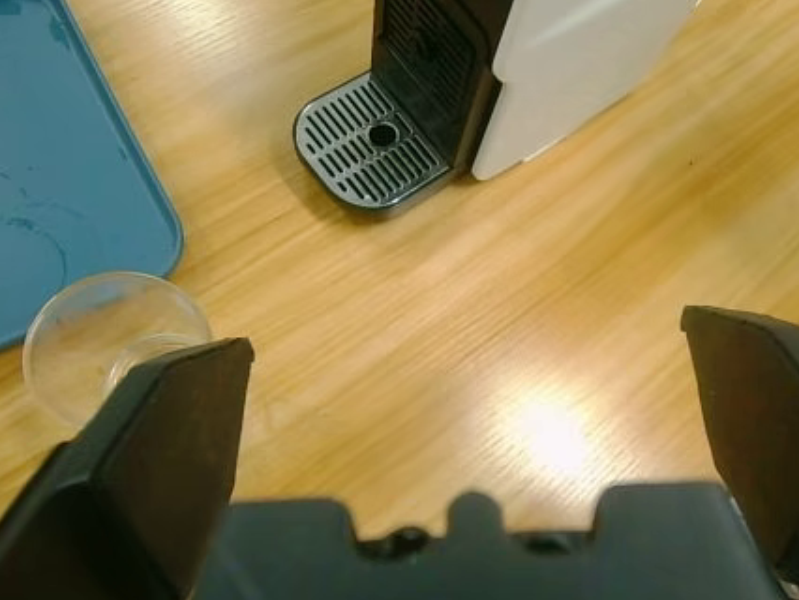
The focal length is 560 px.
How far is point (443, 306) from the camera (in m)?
0.363
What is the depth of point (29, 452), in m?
0.292
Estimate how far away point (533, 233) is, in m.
0.391
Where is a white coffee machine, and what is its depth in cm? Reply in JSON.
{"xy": [527, 8], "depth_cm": 24.2}
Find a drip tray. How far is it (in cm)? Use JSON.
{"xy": [361, 143], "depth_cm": 34.8}
